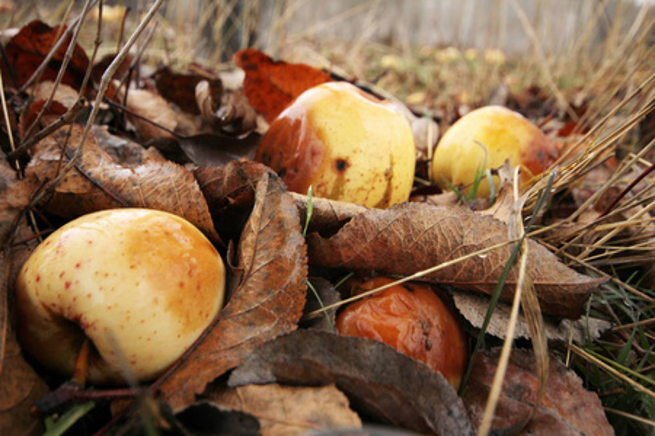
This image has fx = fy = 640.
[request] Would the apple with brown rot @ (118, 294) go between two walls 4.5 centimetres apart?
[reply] no
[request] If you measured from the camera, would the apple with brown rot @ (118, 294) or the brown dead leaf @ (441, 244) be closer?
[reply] the apple with brown rot
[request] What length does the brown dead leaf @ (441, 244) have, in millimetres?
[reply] 104 millimetres
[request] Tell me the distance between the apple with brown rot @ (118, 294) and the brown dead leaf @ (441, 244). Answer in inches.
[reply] 4.3 inches
